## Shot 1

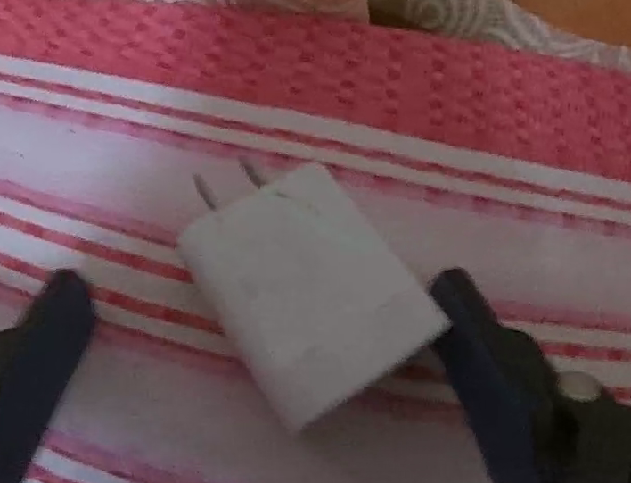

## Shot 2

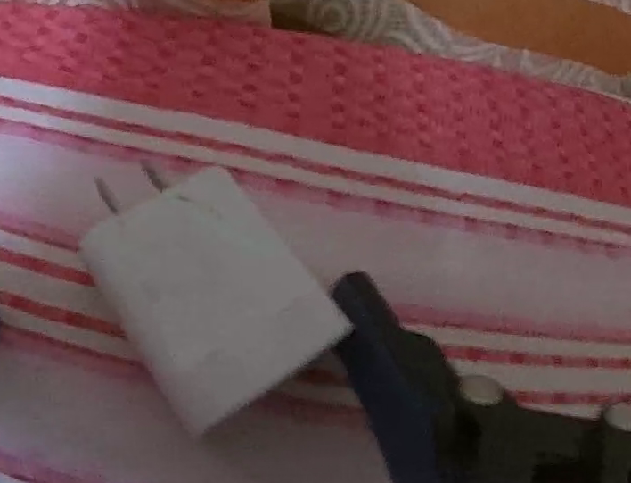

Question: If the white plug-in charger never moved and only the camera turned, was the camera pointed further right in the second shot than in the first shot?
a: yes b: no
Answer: a

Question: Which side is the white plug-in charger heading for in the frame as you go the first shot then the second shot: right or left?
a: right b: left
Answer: b

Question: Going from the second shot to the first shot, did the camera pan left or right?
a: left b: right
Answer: a

